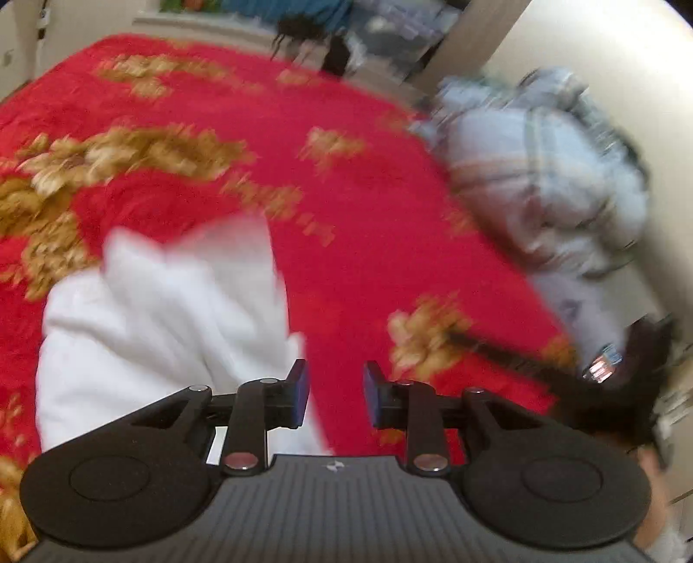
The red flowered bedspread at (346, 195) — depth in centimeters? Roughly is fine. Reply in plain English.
Estimated at 65 cm.
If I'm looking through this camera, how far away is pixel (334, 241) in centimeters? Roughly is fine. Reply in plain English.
The camera is 53 cm from pixel (334, 241).
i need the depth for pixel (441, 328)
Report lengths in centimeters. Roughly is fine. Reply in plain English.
That's 51 cm.
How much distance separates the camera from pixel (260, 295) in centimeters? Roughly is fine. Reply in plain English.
Around 36 cm.
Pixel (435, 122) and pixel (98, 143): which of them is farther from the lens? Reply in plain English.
Pixel (435, 122), by depth.
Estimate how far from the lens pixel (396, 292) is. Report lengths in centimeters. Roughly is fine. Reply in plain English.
Roughly 52 cm.
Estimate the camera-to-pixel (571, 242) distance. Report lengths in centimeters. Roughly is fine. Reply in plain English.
79 cm from the camera.
